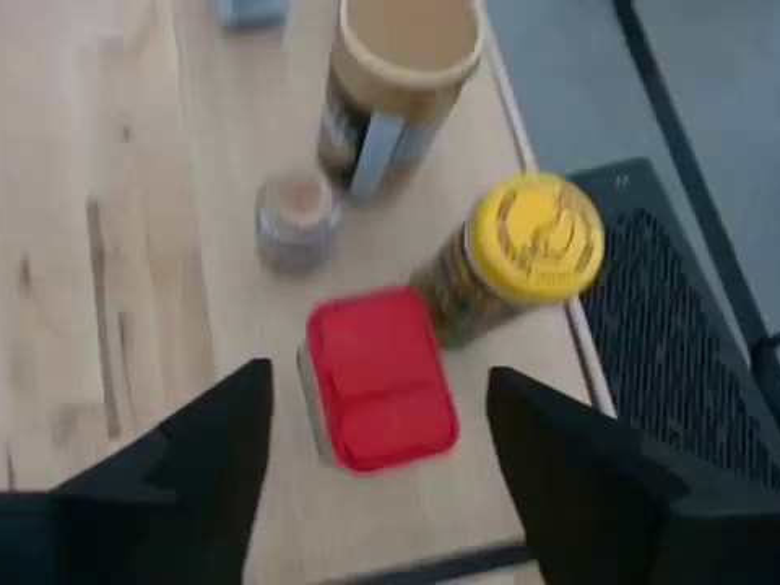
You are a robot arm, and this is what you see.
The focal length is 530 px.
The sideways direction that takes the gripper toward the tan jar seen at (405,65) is right.
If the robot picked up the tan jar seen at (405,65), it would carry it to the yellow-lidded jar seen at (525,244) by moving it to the right in the frame.
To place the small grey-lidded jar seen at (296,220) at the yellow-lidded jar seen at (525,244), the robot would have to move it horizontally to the right in the image.
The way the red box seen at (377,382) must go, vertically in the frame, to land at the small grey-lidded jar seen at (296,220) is up.
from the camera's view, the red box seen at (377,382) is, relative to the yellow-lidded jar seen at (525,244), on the left.
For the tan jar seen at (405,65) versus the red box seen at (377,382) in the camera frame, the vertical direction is up.
